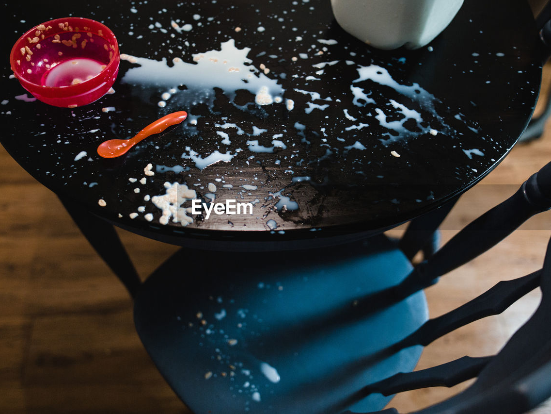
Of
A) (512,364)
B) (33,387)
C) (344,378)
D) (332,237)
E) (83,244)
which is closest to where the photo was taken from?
(512,364)

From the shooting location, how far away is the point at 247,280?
81 centimetres

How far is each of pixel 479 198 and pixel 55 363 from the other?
1422 millimetres

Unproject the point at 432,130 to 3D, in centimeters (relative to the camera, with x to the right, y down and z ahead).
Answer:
(25, -12, 67)

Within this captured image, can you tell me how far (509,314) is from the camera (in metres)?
1.26

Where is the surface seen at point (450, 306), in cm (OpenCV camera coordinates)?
(52, 30, 126)

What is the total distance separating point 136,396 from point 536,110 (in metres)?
1.73

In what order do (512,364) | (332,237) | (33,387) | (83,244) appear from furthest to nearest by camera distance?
(83,244), (33,387), (332,237), (512,364)

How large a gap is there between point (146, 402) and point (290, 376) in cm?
55

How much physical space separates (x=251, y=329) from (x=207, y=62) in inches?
18.7

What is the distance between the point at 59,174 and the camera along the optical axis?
0.60 m

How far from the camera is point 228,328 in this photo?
0.75 m

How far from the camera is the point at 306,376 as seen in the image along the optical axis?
0.71m

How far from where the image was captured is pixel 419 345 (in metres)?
0.76

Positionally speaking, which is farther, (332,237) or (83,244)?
(83,244)

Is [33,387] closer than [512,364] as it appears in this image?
No

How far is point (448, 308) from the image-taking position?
125cm

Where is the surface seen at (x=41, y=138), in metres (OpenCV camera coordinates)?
(-0.35, -0.10, 0.62)

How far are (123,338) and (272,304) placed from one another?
0.59 m

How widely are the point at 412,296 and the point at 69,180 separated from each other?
64cm

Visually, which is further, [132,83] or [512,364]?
[132,83]

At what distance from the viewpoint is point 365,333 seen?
766 mm

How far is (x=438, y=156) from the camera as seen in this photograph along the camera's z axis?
2.11 feet
